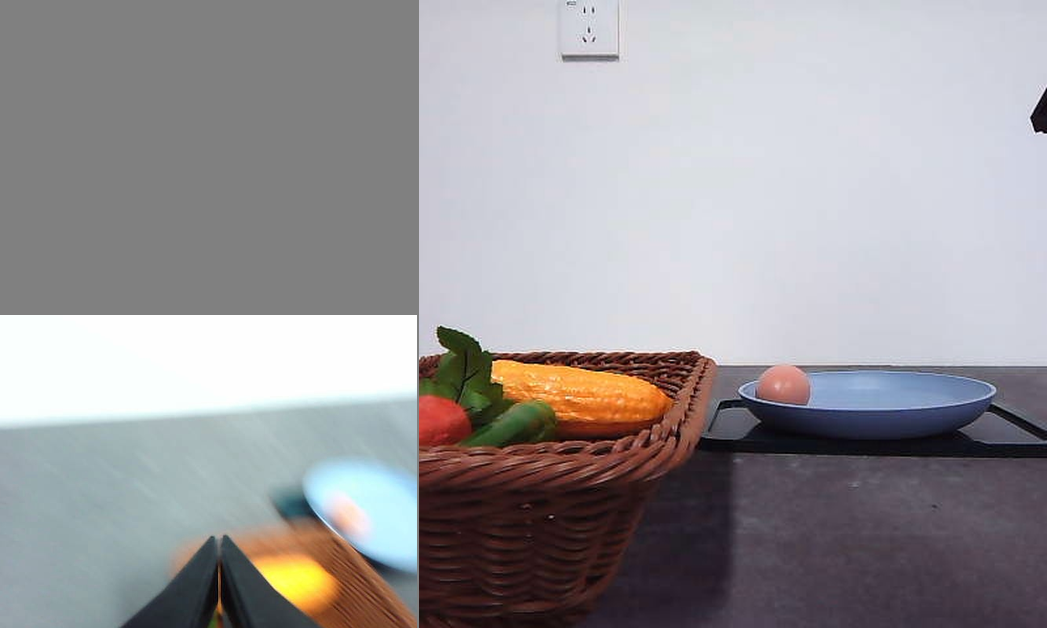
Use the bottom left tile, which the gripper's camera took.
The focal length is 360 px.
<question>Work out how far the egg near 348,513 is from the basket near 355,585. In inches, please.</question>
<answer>7.0 inches</answer>
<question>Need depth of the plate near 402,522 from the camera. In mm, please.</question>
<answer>524 millimeters</answer>
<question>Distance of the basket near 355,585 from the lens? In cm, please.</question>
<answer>37.8 centimeters</answer>
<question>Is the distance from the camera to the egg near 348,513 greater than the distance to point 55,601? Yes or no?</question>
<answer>Yes</answer>
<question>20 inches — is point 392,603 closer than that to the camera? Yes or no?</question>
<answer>Yes</answer>
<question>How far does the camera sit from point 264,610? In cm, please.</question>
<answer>7.9 centimeters</answer>
